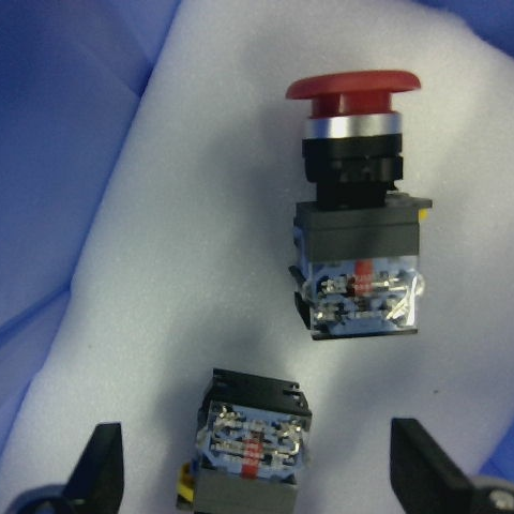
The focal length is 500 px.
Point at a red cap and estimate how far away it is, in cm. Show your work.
Pixel: (349, 93)
Opposite edges: (287, 98), (414, 89)
Size in the image = √((414 - 287)² + (98 - 89)²) = 127 px
Physical size ≈ 3.7 cm
Depth = focal length · physical size / size in the image = 500 · 3.7 / 127 = 14.6 cm
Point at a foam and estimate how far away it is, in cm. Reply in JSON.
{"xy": [183, 288], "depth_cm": 18.8}
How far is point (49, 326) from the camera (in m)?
0.175
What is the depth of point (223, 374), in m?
0.189
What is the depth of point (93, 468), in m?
0.112
